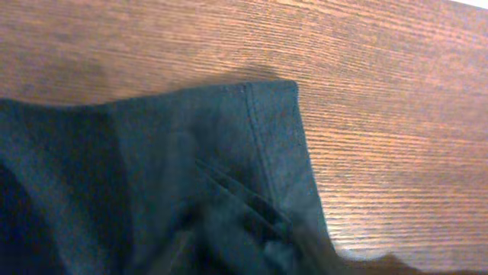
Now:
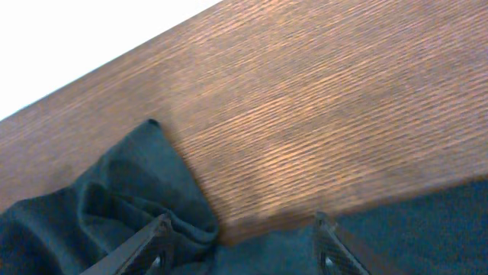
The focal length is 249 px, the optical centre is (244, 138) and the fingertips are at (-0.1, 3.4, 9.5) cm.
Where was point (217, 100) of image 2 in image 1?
[364, 103]
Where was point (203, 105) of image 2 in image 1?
[347, 99]
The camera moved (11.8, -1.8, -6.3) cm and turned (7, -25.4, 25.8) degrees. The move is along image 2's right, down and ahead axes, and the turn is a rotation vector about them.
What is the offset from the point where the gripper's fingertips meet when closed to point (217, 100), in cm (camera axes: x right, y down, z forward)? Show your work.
Same point in image 1: (364, 103)
Lens distortion: small
With the camera's turn undone = (364, 103) rotated by (-7, 25.4, -25.8) degrees = (504, 29)
Disparity in x = 504 - 217 = 287 px
Pixels from centre = 504 - 244 = 260 px
Depth = (focal length · move right - pixels from centre · move ahead) / disparity = (249 · 11.8 - 260 · (-6.3)) / 287 = (2938.2 - (-1638)) / 287 = 4576.2 / 287 = 15.9 cm
Right of the camera = (x - centre x) · depth / focal length = (217 - 244) · 15.9 / 249 = -1.7 cm
Down from the camera = (y - centre y) · depth / focal length = (100 - 138) · 15.9 / 249 = -2.4 cm
From the fingertips = (right, down, depth) - fingertips = (-1.7, -2.4, 15.9) - (-0.1, 3.4, 9.5) = (-1.6, -5.8, 6.4) cm
Is that point where the fingertips would close? no
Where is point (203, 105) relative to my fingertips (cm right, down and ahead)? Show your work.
Same point in image 1: (347, 99)
Lens distortion: small
With the camera's turn undone = (347, 99) rotated by (-7, 25.4, -25.8) degrees = (474, 39)
Disparity in x = 474 - 203 = 271 px
Pixels from centre = 474 - 244 = 230 px
Depth = (focal length · move right - pixels from centre · move ahead) / disparity = (249 · 11.8 - 230 · (-6.3)) / 271 = (2938.2 - (-1449)) / 271 = 4387.2 / 271 = 16.2 cm
Right of the camera = (x - centre x) · depth / focal length = (203 - 244) · 16.2 / 249 = -2.7 cm
Down from the camera = (y - centre y) · depth / focal length = (105 - 138) · 16.2 / 249 = -2.1 cm
From the fingertips = (right, down, depth) - fingertips = (-2.7, -2.1, 16.2) - (-0.1, 3.4, 9.5) = (-2.6, -5.5, 6.7) cm
Is that point where the fingertips would close? no
